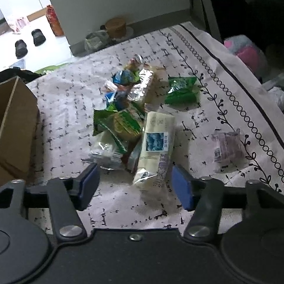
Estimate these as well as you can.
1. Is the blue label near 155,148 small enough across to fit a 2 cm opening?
No
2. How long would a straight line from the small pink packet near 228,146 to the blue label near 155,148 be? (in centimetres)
10.4 cm
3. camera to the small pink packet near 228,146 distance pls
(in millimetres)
287 mm
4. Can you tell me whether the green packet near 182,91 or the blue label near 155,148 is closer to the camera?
The blue label
